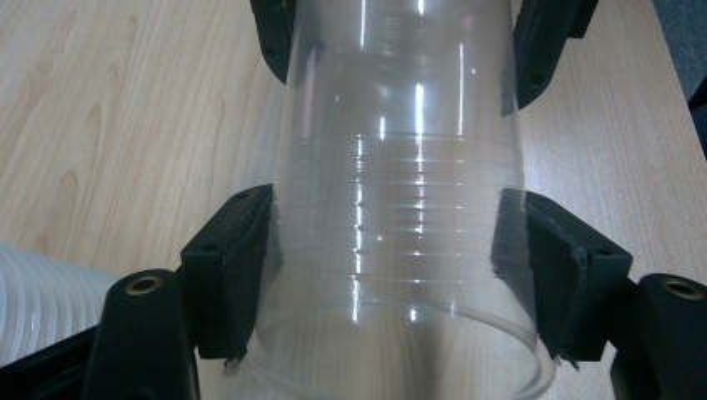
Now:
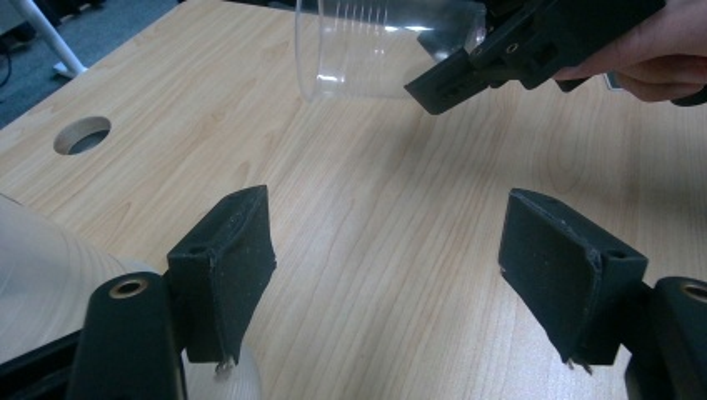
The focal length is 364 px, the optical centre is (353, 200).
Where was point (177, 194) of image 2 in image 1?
[28, 167]
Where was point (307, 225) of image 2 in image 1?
[182, 146]
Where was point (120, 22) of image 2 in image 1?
out of view
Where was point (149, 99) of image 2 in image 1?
out of view
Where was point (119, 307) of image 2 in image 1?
on the gripper
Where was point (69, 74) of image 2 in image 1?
out of view
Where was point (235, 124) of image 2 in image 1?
[69, 69]
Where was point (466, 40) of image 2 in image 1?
moved
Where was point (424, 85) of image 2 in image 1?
moved
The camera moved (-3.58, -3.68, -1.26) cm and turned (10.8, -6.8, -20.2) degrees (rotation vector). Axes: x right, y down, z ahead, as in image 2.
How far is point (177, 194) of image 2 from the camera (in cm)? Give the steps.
In image 1: (28, 167)
Lens distortion: small
With the camera's turn undone = (28, 167) rotated by (-10.8, 6.8, 20.2) degrees = (120, 143)
Parallax in x = 120 − 177 = -57 px
Pixels from centre = 120 − 353 = -233 px
Depth = (focal length × move right − pixels from centre × move ahead) / parallax = (364 × (-3.58) − (-233) × (-1.26)) / (-57) = (-1303.12 − 293.58) / (-57) = -1596.7 / (-57) = 28.0 cm
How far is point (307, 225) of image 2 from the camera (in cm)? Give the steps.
In image 1: (182, 146)
Lens distortion: small
With the camera's turn undone = (182, 146) rotated by (-10.8, 6.8, 20.2) degrees = (250, 170)
Parallax in x = 250 − 307 = -57 px
Pixels from centre = 250 − 353 = -103 px
Depth = (focal length × move right − pixels from centre × move ahead) / parallax = (364 × (-3.58) − (-103) × (-1.26)) / (-57) = (-1303.12 − 129.78) / (-57) = -1432.9 / (-57) = 25.1 cm
